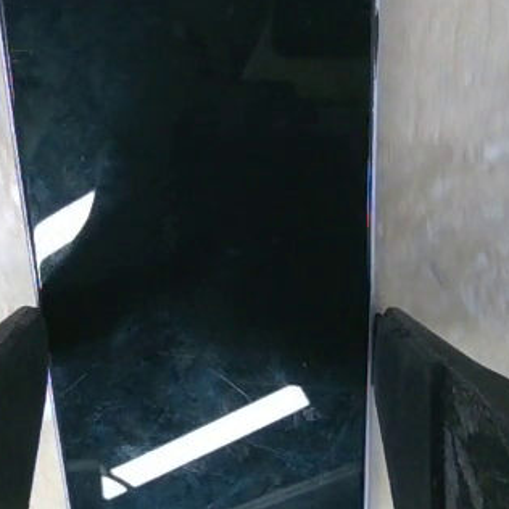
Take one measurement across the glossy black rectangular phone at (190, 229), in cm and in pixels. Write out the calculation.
Actual size ~ 6.9 cm
Edge pixels: (31, 229), (369, 229)
Size in pixels = 369 - 31 = 338 px
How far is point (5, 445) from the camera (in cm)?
11.3
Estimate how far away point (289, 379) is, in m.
0.15
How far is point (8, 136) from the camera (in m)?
0.14
